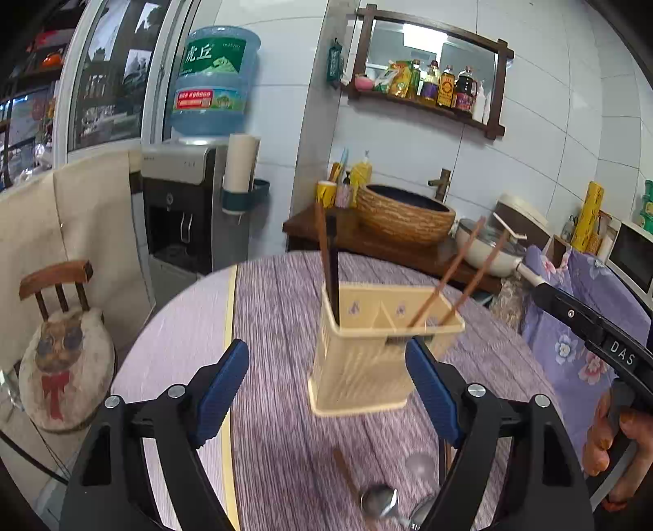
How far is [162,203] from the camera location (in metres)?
0.662

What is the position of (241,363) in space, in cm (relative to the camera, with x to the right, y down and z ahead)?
(-3.8, 4.0, 10.2)

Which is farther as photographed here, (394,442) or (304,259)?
(304,259)

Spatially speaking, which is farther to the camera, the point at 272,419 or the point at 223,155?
the point at 223,155

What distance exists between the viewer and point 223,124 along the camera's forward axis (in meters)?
0.626

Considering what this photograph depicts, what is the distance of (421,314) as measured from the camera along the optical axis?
0.277 meters

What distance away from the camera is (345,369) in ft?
0.728

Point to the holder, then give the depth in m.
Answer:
[367, 360], 0.219 m

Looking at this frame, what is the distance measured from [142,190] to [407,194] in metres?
1.050

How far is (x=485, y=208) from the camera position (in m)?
1.013

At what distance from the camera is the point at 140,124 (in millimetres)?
579

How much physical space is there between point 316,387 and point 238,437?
110 mm

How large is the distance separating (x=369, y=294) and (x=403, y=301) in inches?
1.79

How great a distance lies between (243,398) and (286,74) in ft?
2.976

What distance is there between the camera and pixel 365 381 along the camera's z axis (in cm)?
24.3

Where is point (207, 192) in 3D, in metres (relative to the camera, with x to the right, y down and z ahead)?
(-0.338, -0.230, 0.619)

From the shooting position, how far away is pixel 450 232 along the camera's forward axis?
102.4 cm
